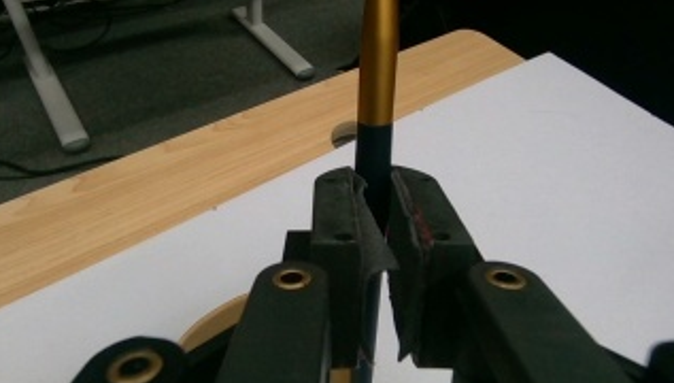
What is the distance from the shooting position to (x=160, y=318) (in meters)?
0.26

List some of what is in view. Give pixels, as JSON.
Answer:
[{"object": "upright pen", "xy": [377, 47]}]

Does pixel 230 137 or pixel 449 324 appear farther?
pixel 230 137

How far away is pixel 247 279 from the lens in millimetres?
281

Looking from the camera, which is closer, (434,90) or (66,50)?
(434,90)

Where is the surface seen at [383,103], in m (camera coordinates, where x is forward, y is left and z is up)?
(0.098, -0.010, 0.019)

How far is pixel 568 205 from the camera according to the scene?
1.145ft

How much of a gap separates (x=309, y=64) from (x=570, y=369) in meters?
1.58

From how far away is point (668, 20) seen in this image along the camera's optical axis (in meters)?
0.63

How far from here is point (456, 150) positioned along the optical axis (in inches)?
14.85

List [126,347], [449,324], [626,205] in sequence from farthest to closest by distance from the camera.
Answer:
[626,205], [449,324], [126,347]

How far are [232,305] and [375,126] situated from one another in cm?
11.9

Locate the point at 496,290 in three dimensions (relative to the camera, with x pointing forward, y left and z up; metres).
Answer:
(0.070, -0.024, -0.015)

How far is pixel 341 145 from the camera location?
0.39m

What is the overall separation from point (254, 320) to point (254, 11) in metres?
1.75

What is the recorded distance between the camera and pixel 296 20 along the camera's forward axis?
1813mm

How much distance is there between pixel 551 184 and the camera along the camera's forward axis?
36.3 centimetres

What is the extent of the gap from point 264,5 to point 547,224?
177.6 cm
